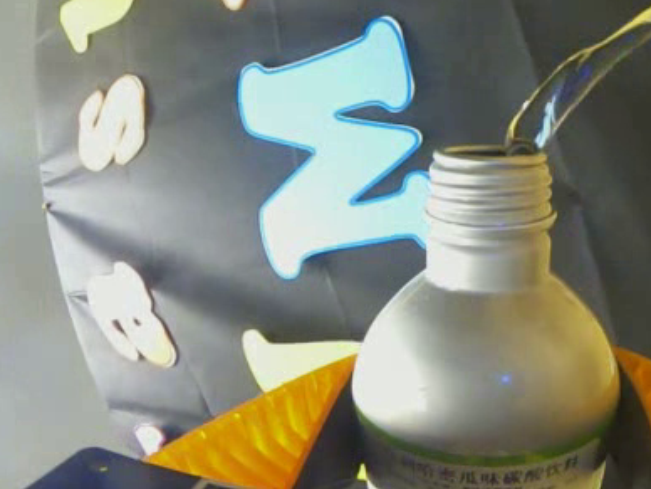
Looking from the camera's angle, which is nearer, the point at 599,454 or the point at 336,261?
the point at 599,454

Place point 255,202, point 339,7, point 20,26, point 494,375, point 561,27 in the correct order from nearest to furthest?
1. point 494,375
2. point 561,27
3. point 339,7
4. point 255,202
5. point 20,26

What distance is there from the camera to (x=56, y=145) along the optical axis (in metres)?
1.152

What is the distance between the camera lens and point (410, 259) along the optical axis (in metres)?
0.681

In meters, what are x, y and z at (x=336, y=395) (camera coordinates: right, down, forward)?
(0.001, 0.043, 0.132)

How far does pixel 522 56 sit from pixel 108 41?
846mm

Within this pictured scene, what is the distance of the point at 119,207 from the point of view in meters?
1.019

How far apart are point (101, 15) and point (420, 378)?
118.2 cm

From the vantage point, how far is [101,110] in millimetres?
1032

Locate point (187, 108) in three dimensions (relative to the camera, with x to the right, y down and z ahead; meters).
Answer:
(-0.240, -0.243, 0.878)

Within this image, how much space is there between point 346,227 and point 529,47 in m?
0.349

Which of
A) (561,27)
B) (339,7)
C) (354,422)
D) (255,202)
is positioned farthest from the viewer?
(255,202)

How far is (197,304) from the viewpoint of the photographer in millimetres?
925

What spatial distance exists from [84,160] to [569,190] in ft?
3.112

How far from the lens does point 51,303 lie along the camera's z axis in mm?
1266

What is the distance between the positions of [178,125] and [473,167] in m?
0.863

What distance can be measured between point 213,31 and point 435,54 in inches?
15.97

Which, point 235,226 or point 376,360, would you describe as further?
point 235,226

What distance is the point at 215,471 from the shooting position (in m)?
0.100

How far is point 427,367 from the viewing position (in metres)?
0.108

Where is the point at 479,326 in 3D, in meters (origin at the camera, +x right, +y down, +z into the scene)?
(0.029, 0.019, 0.106)

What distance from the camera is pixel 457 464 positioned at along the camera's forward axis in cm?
10.5

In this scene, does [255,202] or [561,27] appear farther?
[255,202]
